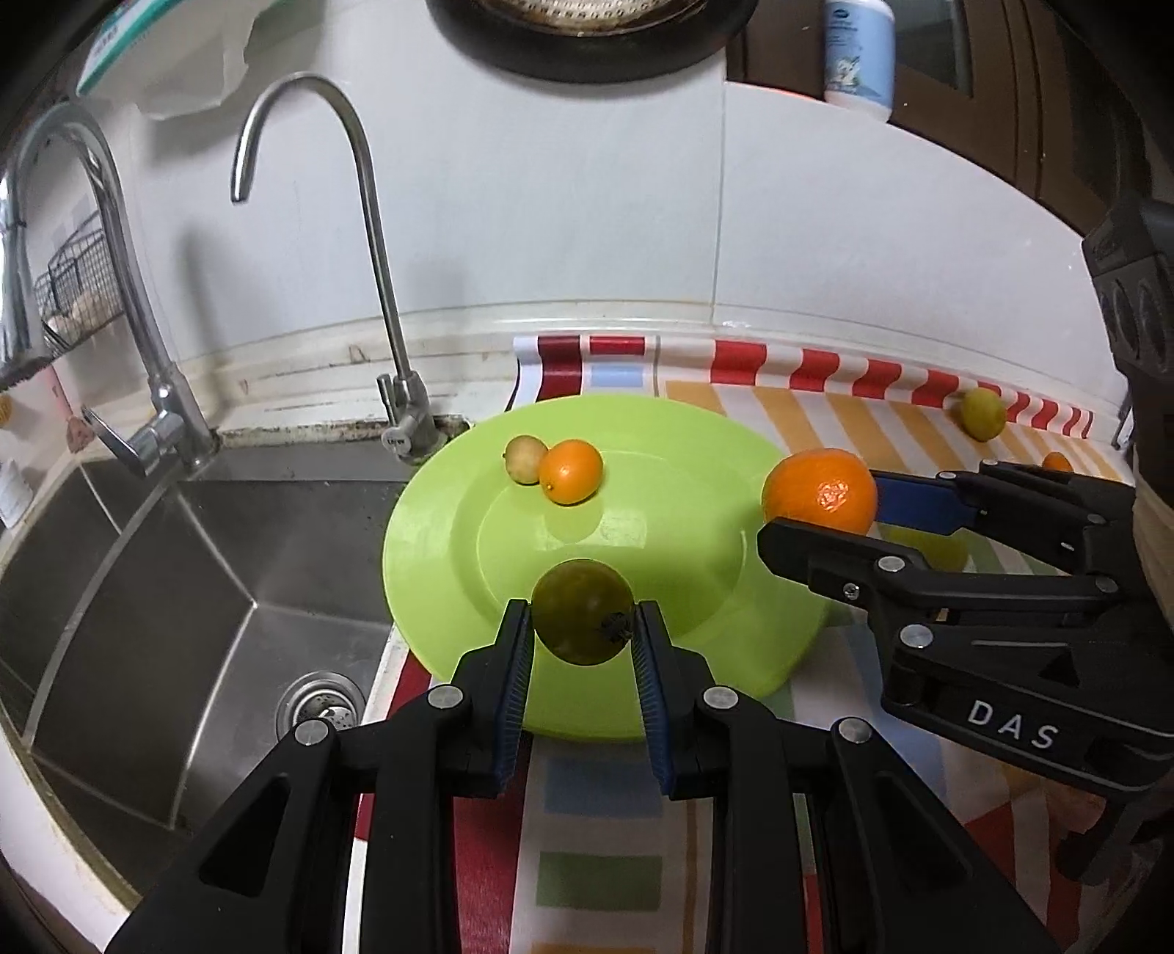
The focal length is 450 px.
Judged by distance to the camera, the small orange at x=821, y=485 versus the lime green plate at x=674, y=514 is closer.
versus the lime green plate at x=674, y=514, the dark green fruit at x=580, y=604 in camera depth: closer
In this photo, the way the dark green fruit at x=580, y=604 must go, left or right, to reach the small orange at x=821, y=485 is right.
